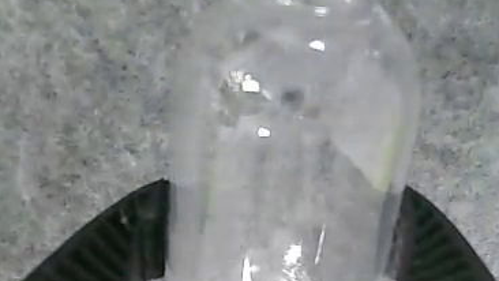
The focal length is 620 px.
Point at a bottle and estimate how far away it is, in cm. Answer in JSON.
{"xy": [297, 97], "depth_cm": 13.2}
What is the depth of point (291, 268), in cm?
14.4
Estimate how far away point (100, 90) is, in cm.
14.3
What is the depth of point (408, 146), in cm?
15.2
